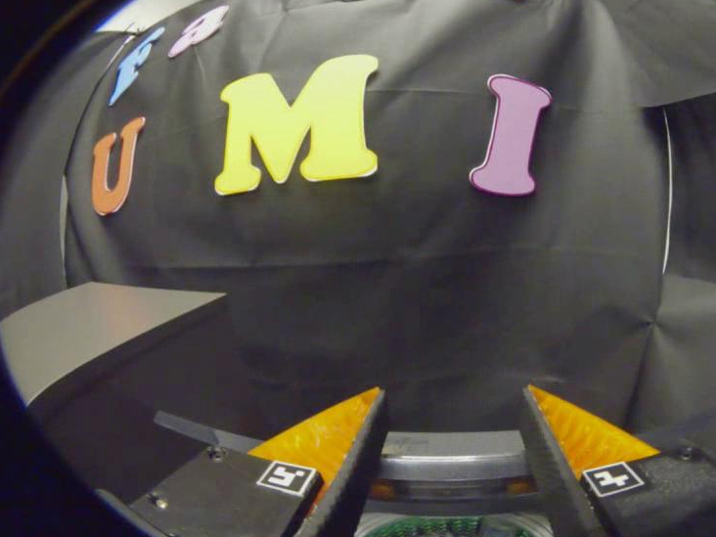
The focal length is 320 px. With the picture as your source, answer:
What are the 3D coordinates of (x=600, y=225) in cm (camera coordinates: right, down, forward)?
(44.4, -9.8, 45.8)

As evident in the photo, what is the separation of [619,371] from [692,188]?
46.9cm

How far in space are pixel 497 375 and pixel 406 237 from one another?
390 millimetres

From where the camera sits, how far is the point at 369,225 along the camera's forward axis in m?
0.583

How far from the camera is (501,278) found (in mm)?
558

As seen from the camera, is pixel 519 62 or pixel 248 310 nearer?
pixel 519 62

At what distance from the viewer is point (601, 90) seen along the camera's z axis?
39.5 cm

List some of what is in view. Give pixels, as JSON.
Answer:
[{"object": "washing machine", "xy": [451, 457]}, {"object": "grey tabletop", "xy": [94, 331]}]

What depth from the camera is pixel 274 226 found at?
610 mm

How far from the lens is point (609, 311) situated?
46.0 centimetres

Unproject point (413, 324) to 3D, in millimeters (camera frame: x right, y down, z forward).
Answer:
(107, 127, 614)

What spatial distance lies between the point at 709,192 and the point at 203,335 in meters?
0.813

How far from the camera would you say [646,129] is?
14.20 inches

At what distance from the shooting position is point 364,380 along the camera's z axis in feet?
2.178

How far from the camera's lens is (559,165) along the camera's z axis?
1.603 feet

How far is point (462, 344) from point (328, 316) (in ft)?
0.926
